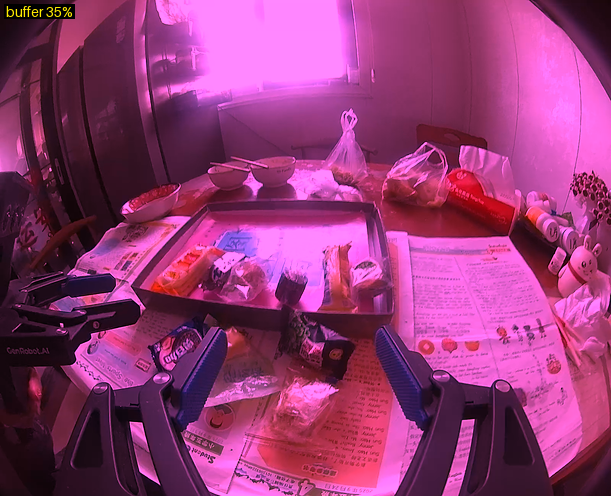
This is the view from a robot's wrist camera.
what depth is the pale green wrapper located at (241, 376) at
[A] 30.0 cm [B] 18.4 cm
[B] 18.4 cm
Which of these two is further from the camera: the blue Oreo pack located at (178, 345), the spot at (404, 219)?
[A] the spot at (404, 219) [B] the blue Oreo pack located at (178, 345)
[A] the spot at (404, 219)
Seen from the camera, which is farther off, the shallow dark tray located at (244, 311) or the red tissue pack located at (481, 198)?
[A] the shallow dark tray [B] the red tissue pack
[B] the red tissue pack
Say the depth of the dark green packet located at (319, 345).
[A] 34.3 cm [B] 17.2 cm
[B] 17.2 cm
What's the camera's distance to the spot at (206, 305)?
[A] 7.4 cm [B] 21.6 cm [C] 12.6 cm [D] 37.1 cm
[B] 21.6 cm
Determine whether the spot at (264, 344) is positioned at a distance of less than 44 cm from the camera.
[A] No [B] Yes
[B] Yes
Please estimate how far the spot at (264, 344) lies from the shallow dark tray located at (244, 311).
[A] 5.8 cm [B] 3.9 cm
[B] 3.9 cm
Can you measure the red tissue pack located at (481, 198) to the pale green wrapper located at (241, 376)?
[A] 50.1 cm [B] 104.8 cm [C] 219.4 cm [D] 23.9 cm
[A] 50.1 cm
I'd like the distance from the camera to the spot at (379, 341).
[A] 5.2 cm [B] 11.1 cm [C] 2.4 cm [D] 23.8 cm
[B] 11.1 cm
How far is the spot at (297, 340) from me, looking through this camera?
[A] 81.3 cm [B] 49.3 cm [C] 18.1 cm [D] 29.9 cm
[C] 18.1 cm
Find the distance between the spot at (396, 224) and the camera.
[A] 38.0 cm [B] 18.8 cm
[A] 38.0 cm
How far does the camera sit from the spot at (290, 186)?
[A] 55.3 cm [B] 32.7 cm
[A] 55.3 cm
